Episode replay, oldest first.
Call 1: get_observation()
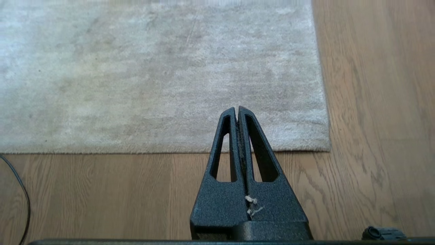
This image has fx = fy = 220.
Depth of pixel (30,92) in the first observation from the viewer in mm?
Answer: Maybe 832 mm.
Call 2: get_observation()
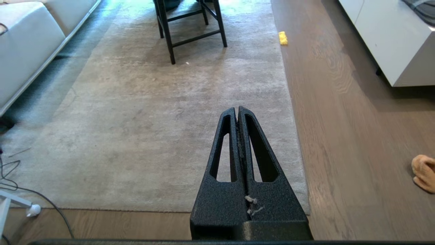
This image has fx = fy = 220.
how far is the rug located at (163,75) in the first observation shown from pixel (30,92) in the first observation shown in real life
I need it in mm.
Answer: Roughly 516 mm in a straight line.
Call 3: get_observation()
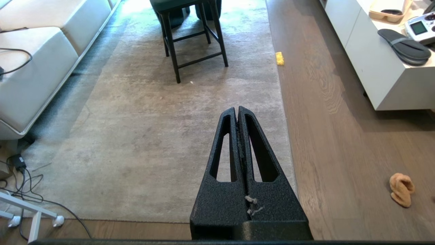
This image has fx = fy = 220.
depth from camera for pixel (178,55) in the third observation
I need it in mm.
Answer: Roughly 1886 mm from the viewpoint.
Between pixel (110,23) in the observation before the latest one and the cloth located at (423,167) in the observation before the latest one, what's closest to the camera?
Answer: The nearer one is the cloth located at (423,167) in the observation before the latest one.
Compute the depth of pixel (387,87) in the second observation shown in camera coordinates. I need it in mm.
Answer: Estimated at 1232 mm.
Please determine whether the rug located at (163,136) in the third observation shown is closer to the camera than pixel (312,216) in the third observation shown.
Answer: Nope
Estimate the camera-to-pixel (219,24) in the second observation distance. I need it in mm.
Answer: I'd estimate 1511 mm.
